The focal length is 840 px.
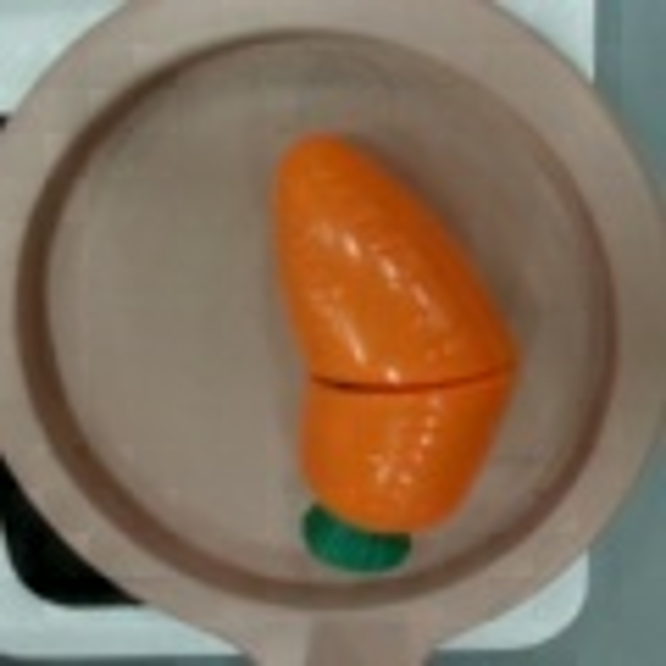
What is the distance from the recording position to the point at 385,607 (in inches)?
6.78

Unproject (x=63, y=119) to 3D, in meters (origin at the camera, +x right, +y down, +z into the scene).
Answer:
(-0.052, -0.042, 0.148)

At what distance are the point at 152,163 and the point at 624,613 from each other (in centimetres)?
16.6

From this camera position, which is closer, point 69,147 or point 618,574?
point 69,147

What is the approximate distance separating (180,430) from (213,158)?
2.22 inches

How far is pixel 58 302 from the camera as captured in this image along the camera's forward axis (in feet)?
0.550

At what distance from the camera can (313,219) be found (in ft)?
0.438

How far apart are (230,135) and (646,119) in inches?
3.88

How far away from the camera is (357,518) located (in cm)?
14.2

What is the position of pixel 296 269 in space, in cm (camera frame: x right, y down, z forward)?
(-1.0, -1.5, 13.6)

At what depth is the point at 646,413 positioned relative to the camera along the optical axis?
0.153 m

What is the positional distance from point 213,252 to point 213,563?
0.067 metres

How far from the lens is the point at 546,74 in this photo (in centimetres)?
13.8

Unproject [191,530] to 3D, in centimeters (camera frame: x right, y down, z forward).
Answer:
(-3.6, 3.7, 18.1)

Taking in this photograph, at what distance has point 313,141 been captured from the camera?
5.43 inches

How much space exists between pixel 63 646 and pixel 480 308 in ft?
0.456

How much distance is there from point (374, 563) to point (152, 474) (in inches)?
2.15

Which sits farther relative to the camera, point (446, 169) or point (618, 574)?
point (618, 574)

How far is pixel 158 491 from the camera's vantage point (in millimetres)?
179

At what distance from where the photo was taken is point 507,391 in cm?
13.7
